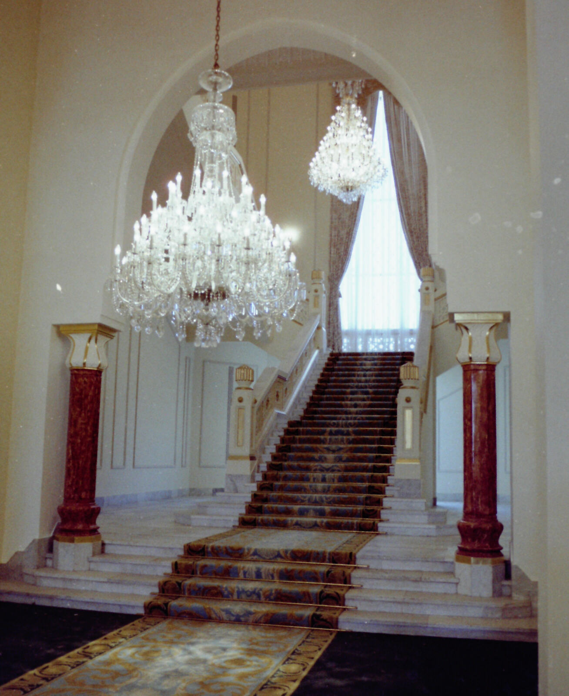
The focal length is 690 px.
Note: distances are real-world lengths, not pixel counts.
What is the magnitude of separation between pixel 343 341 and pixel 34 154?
8.62m

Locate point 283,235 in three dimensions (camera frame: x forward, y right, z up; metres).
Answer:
(6.54, -0.01, 1.07)

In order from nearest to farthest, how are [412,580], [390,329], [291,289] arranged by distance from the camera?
[412,580] → [291,289] → [390,329]

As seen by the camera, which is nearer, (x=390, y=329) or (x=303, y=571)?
(x=303, y=571)

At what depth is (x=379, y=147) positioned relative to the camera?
14.2 metres

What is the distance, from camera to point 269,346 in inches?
530

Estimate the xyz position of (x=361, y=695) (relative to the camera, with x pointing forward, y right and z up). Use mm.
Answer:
(3500, 392, -1772)

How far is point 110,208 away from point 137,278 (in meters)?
0.82

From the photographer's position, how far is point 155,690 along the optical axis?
3518 millimetres

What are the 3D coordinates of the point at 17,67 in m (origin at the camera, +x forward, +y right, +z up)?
(6.13, -2.39, 2.50)

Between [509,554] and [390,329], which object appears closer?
[509,554]

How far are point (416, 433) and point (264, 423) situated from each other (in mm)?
2178

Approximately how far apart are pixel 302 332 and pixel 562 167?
10.1 meters

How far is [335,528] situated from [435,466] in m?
5.58

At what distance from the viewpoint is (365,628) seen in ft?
15.7

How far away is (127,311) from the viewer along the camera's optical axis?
6.13 meters

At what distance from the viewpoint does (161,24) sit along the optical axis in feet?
20.2

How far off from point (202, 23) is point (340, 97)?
8.91 metres

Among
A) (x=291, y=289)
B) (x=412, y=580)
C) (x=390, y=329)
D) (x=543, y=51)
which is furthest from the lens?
(x=390, y=329)

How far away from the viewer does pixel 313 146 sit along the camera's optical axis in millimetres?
14594

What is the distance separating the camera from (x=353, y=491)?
8086 mm

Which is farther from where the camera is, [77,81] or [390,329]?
[390,329]

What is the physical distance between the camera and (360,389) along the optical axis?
449 inches
